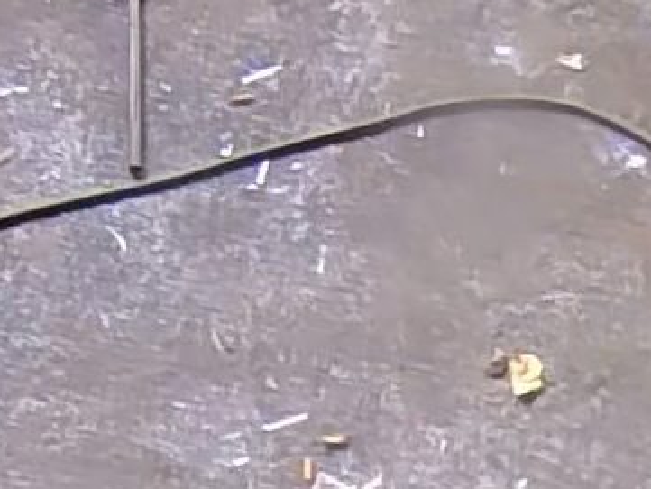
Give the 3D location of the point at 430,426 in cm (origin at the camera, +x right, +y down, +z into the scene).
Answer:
(13.6, 23.6, 152.6)

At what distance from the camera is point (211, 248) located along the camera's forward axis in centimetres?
167.5

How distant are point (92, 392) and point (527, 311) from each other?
601mm

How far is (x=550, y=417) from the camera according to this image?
4.989 ft

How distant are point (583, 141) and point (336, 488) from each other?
620mm

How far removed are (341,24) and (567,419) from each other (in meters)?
0.712

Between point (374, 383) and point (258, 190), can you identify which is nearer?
point (374, 383)

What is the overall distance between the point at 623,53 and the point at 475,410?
618 millimetres

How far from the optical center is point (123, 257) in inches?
65.98

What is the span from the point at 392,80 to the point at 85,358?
2.024ft

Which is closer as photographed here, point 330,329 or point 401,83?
point 330,329

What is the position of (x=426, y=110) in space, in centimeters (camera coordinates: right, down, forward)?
(15.2, -20.1, 174.7)

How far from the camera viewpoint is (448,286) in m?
1.612

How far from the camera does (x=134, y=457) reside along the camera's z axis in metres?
1.531

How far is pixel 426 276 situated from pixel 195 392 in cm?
35.4

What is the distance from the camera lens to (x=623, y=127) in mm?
1701

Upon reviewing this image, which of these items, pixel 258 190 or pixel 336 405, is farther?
pixel 258 190

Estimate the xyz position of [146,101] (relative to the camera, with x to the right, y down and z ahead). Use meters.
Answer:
(-0.277, -0.221, 1.789)

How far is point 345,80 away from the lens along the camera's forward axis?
5.815 feet

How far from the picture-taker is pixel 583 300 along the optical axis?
1.588m

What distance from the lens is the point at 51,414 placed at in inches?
61.92
